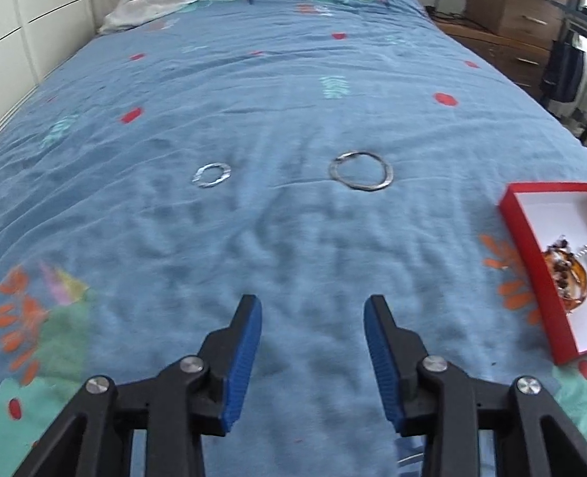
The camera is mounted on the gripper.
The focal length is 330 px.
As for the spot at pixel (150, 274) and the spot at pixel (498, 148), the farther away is the spot at pixel (498, 148).
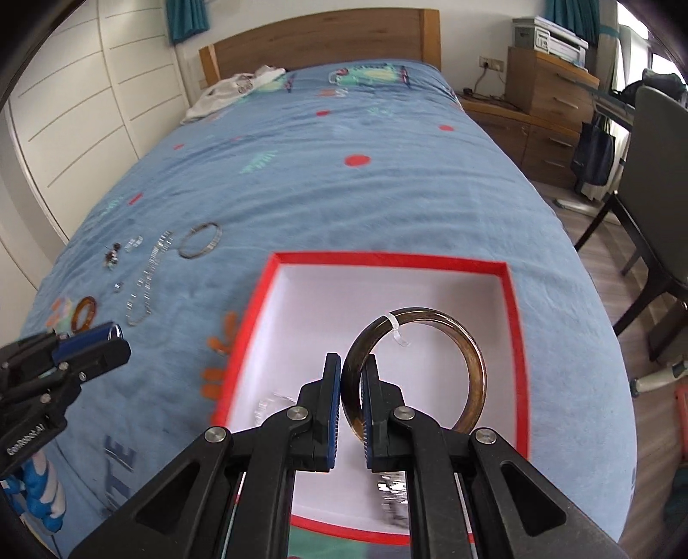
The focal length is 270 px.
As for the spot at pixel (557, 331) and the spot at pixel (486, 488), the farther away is the spot at pixel (557, 331).
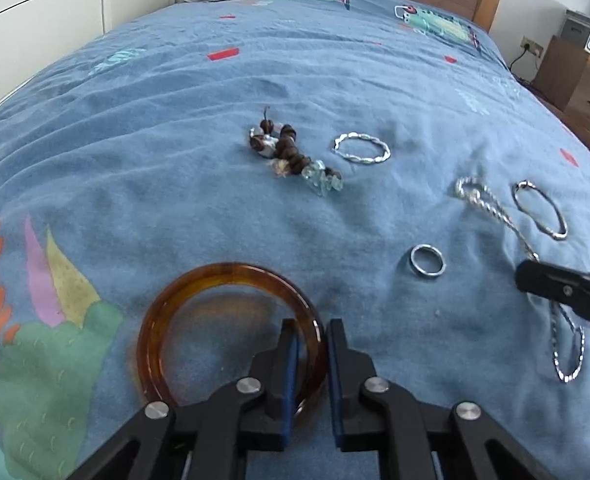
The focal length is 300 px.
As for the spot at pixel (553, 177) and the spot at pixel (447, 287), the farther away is the spot at pixel (553, 177).
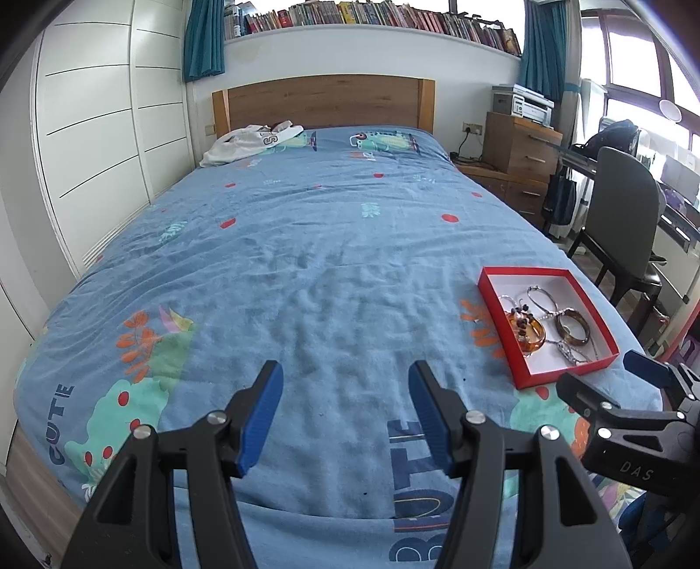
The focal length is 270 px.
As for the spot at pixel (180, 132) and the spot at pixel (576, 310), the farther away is the spot at pixel (180, 132).
